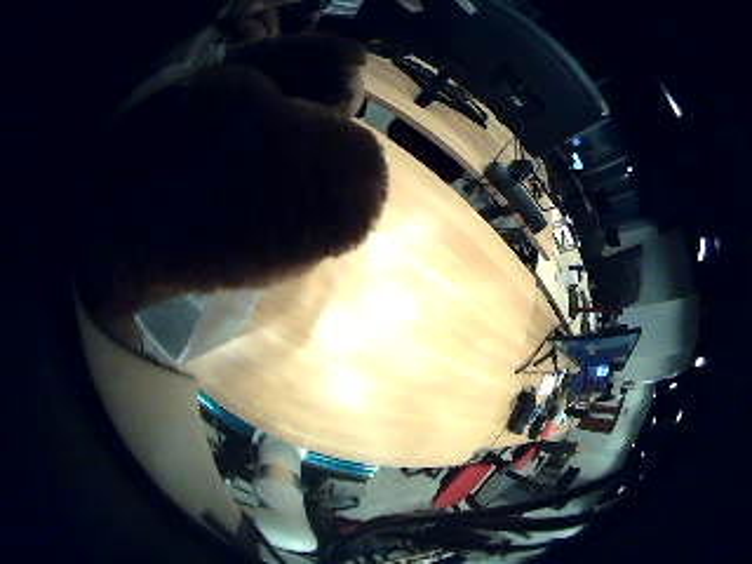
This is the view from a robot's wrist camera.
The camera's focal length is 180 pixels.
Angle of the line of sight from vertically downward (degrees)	17
